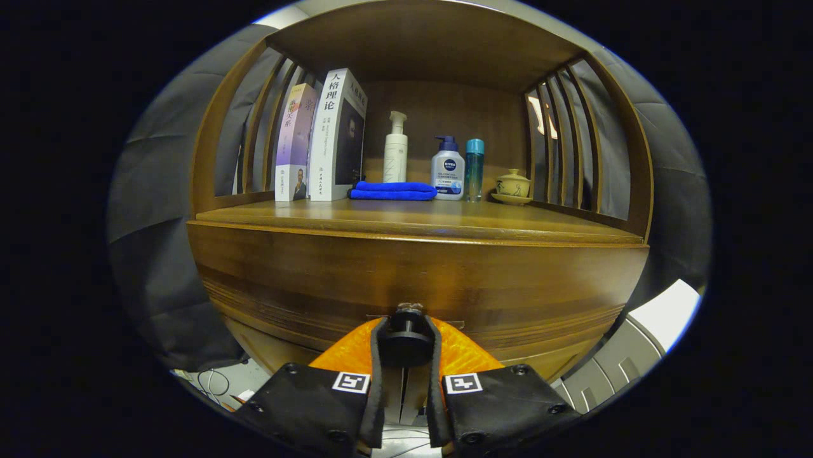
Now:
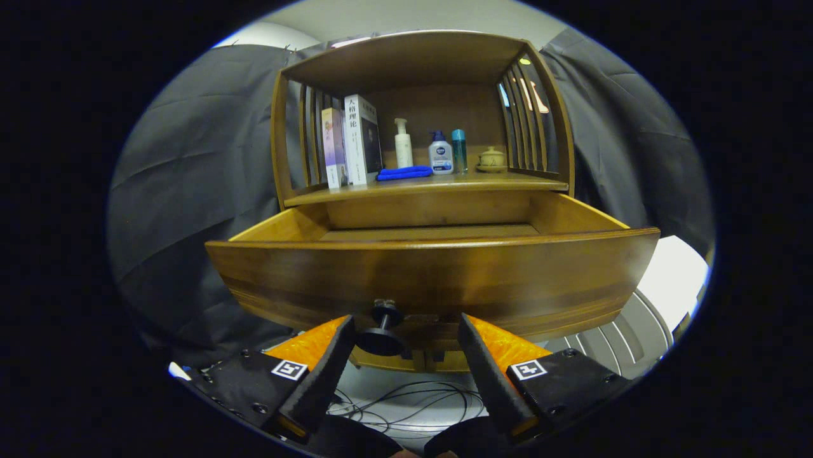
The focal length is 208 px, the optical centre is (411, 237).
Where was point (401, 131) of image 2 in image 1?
[397, 130]
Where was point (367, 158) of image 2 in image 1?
[339, 161]
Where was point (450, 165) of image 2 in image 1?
[459, 188]
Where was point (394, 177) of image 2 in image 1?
[377, 195]
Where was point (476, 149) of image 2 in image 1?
[491, 170]
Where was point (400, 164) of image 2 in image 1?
[387, 177]
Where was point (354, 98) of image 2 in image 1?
[341, 72]
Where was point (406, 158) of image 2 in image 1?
[397, 170]
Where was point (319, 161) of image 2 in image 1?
[271, 157]
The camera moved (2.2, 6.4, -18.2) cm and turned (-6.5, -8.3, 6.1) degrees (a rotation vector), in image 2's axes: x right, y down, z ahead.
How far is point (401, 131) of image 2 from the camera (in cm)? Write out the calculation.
Same point in image 1: (397, 130)
Lens distortion: too large to triangulate
Depth by eye: about 50.9 cm
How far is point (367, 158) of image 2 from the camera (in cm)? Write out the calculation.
Same point in image 1: (339, 161)
Lens distortion: too large to triangulate
Depth by eye: about 46.3 cm
